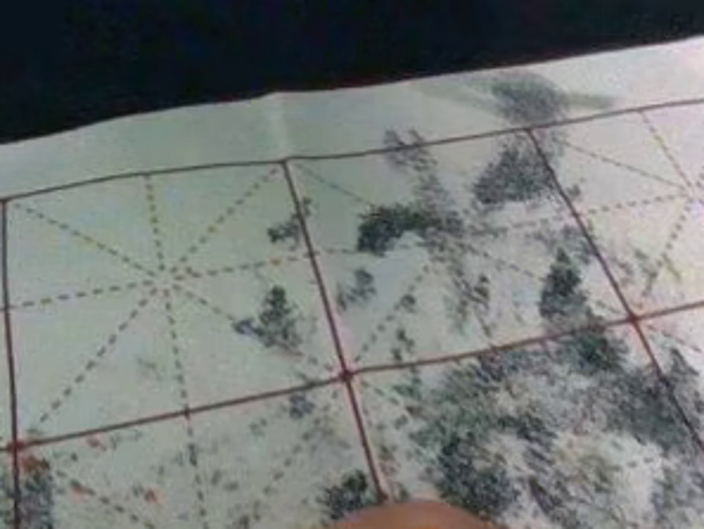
The camera is separated from the surface at (586, 115) by 37.4 centimeters.
Between the surface at (690, 515) and the surface at (529, 214), the one more in the foreground is the surface at (690, 515).
Measured from the camera, the farther of the surface at (13, 48) and the surface at (250, 198) is the surface at (13, 48).
The straight-line distance between the surface at (690, 515) and the surface at (250, 198) is 18.4 centimeters.
Compared with the surface at (461, 359), the surface at (333, 55) is farther from the lens by 10.2 centimeters.
The estimated distance from the surface at (333, 55) to the surface at (461, 359) is 16.1 centimeters.
The real-world distance between the surface at (13, 48) and the surface at (586, 115) is approximately 23.5 centimeters.
